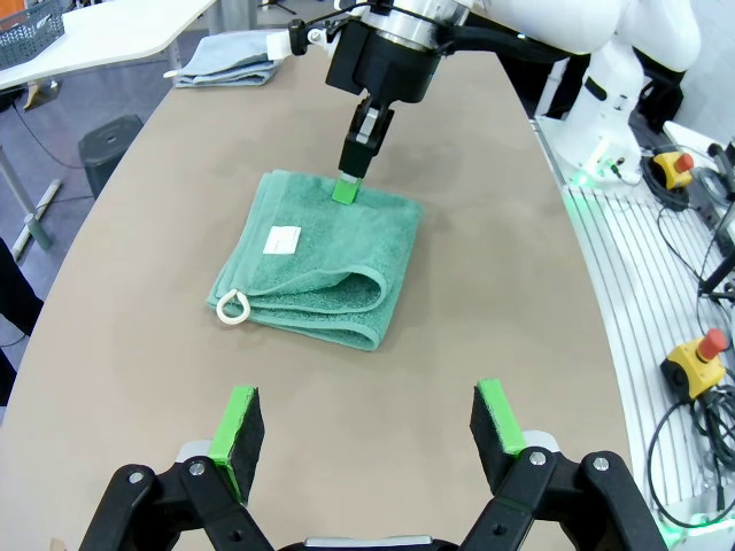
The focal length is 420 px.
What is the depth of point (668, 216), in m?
0.722
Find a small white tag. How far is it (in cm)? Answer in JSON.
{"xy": [281, 241], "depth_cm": 39.1}
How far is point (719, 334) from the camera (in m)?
0.429
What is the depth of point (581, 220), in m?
0.674
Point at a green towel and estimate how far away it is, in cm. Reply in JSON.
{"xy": [333, 292], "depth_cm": 37.1}
